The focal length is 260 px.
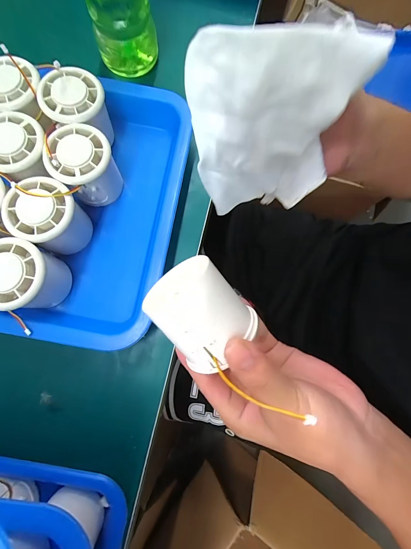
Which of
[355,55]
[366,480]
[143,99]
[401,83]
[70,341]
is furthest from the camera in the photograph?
[401,83]

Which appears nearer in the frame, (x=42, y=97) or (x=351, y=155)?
(x=351, y=155)

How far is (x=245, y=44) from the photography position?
5.11 inches

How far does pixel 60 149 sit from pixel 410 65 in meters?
0.970

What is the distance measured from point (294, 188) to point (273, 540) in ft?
2.120

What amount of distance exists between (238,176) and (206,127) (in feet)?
0.134

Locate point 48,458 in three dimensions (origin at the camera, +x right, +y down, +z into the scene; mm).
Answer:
(-130, 152, 217)

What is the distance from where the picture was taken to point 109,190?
26.4 centimetres

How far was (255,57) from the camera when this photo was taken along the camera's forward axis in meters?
0.132

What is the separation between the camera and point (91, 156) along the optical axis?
8.97 inches

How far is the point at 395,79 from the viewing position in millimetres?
749

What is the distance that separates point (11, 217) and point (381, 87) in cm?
99.7

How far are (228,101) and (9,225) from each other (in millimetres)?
195

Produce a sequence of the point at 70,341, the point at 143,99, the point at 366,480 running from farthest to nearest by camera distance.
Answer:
the point at 143,99 → the point at 70,341 → the point at 366,480

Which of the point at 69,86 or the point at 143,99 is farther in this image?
the point at 143,99

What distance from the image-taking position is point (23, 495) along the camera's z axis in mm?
216

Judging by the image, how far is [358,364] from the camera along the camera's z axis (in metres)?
0.304

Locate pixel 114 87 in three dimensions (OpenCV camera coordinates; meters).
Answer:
(-0.093, -0.190, 0.268)

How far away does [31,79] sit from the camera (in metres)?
0.238

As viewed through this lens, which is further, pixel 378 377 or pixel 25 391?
pixel 378 377

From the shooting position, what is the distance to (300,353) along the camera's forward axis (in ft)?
0.707

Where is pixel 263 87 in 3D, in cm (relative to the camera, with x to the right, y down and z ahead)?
(3.1, -9.9, 14.1)

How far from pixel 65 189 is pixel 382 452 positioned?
0.311m
